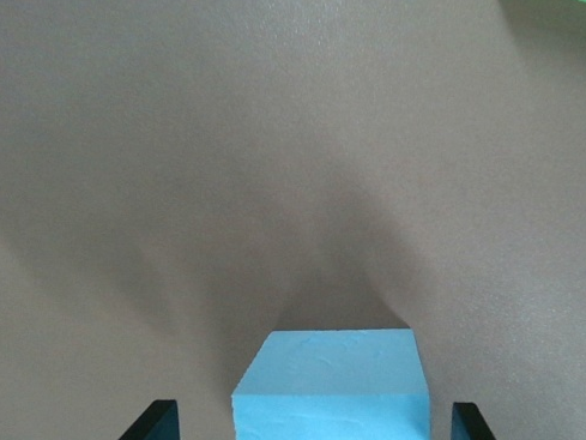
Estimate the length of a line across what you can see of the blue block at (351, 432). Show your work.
True size ≈ 6.0 cm
Edges: (236, 434), (429, 432)
Size in pixels = √((429 - 236)² + (434 - 432)²) = 193 px
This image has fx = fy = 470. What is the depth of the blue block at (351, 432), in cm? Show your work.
Distance = focal length × true size / size in pixels = 470 × 6.0 / 193 = 14.6 cm
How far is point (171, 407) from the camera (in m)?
0.145
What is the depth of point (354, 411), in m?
0.142
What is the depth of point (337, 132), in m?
0.185
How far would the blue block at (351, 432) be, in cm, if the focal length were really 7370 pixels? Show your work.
Distance = focal length × true size / size in pixels = 7370 × 6.0 / 193 = 229.1 cm
